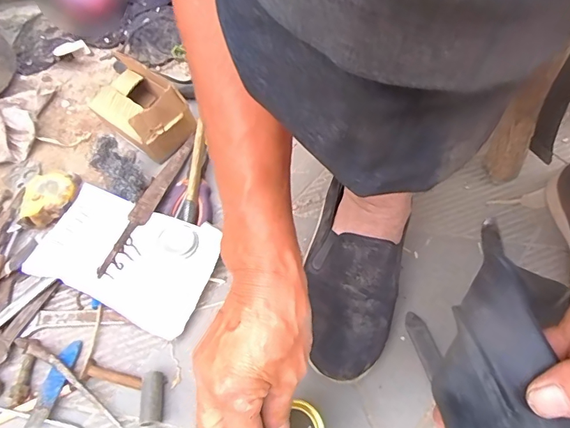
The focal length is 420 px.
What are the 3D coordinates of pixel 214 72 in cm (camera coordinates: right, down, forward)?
(-4.5, -9.0, 27.1)

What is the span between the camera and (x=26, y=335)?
17.86 inches

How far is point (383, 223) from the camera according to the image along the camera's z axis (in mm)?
407

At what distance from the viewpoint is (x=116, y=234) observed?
474mm

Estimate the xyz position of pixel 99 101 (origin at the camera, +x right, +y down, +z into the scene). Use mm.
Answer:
(-253, -154, 588)

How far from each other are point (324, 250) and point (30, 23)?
728 millimetres

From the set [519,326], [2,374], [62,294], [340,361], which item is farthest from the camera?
[62,294]

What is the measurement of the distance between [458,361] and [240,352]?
0.128 m

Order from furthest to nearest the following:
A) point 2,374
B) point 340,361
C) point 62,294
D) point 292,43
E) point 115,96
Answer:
point 115,96 → point 62,294 → point 2,374 → point 340,361 → point 292,43

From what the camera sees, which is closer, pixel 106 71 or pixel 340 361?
pixel 340 361

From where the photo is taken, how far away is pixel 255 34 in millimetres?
162

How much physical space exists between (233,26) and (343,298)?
29.8 cm

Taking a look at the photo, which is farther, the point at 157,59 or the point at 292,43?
the point at 157,59

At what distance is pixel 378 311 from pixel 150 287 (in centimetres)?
23.7

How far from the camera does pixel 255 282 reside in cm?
27.8

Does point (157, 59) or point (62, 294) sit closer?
point (62, 294)

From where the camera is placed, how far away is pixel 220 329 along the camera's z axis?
279mm

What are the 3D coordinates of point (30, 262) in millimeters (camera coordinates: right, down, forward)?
(-266, 51, 454)

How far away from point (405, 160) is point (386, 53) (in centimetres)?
5.9

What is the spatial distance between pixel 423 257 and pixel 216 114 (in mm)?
307

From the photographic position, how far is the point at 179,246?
476 mm

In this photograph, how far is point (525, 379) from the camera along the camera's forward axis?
183 millimetres

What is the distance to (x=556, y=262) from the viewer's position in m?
0.458
